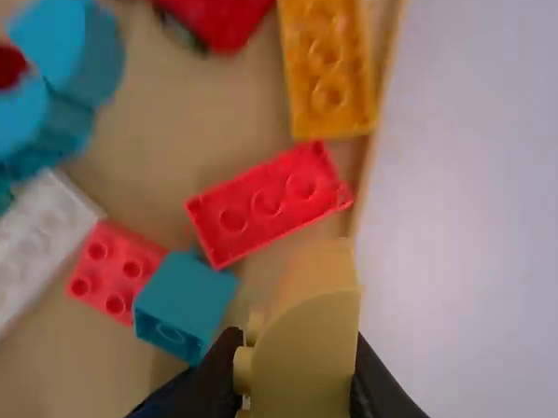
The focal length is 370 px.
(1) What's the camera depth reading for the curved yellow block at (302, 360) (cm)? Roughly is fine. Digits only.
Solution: 7
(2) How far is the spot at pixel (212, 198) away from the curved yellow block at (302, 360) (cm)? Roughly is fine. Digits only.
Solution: 10
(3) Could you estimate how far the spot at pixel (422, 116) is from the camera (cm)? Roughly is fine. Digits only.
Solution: 16
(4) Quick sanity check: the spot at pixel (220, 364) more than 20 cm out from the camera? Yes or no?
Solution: no
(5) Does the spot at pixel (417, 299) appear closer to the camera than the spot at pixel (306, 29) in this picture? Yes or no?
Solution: no
